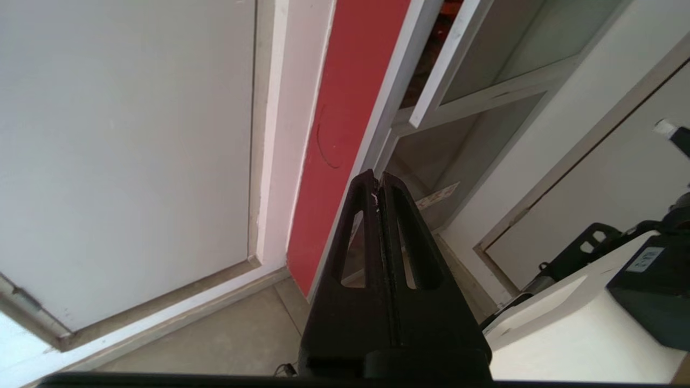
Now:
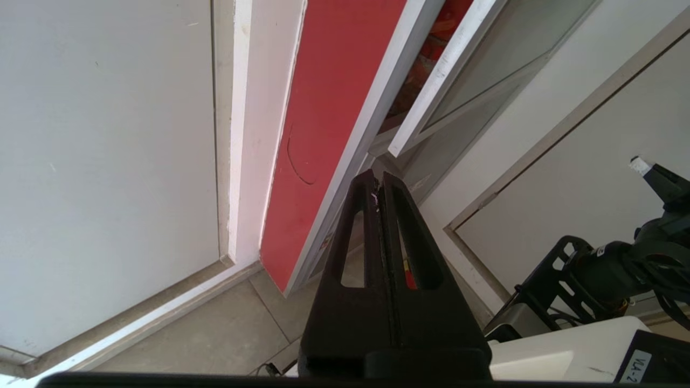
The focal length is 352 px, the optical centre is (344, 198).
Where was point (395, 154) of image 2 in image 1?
[416, 126]
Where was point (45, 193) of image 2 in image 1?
[101, 150]
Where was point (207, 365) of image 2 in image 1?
[227, 368]
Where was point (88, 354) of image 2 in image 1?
[118, 339]
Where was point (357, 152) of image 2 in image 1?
[378, 130]
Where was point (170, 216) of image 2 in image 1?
[205, 197]
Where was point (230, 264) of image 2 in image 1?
[257, 264]
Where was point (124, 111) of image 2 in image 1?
[175, 79]
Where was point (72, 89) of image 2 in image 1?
[135, 50]
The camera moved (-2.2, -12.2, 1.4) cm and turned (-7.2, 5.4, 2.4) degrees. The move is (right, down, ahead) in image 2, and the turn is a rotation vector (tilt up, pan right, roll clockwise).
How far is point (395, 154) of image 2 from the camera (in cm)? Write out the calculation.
Same point in image 1: (416, 126)
Lens distortion: small
With the camera's turn undone = (416, 126) rotated by (7.2, -5.4, -2.4) degrees = (380, 77)
Disparity in y = 77 − 154 = -77 px
Pixels from centre = 77 − 198 = -121 px
Depth = (focal length × move down − pixels from centre × move ahead) ÷ disparity = (352 × (-12.2) − (-121) × 1.4) ÷ (-77) = (-4294.4 − (-169.4)) ÷ (-77) = -4125 ÷ (-77) = 53.6 cm
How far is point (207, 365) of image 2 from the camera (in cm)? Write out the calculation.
Same point in image 1: (227, 368)
Lens distortion: small
With the camera's turn undone = (227, 368) rotated by (7.2, -5.4, -2.4) degrees = (202, 326)
Disparity in y = 326 − 365 = -39 px
Pixels from centre = 326 − 198 = 128 px
Depth = (focal length × move down − pixels from centre × move ahead) ÷ disparity = (352 × (-12.2) − 128 × 1.4) ÷ (-39) = (-4294.4 − 179.2) ÷ (-39) = -4473.6 ÷ (-39) = 114.7 cm
